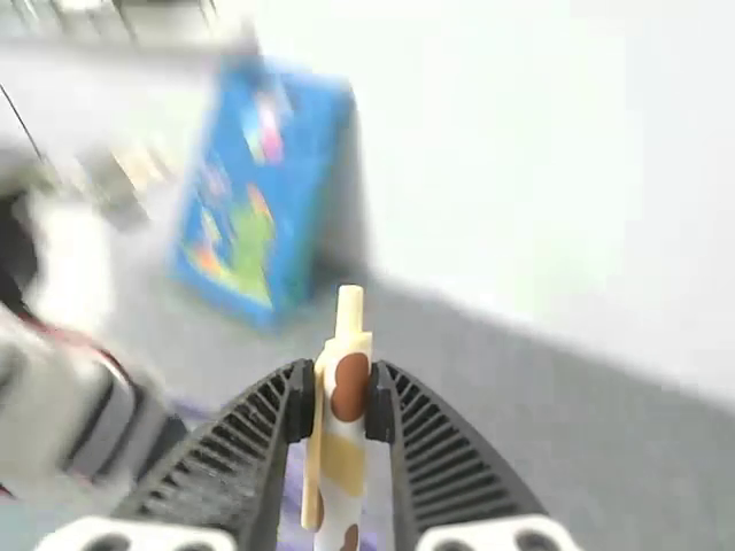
### depth of the spot at pixel 45,91
901 mm.

### The spot at pixel 462,223 or the spot at pixel 331,451: which one is nearer the camera?
The spot at pixel 331,451.

### Between the spot at pixel 227,148 and the spot at pixel 485,214, what's closest to the camera?
The spot at pixel 485,214.

### How far back from the lens is the spot at pixel 229,297?
600 mm.

### Give me the depth of the spot at pixel 454,367.
501 mm.

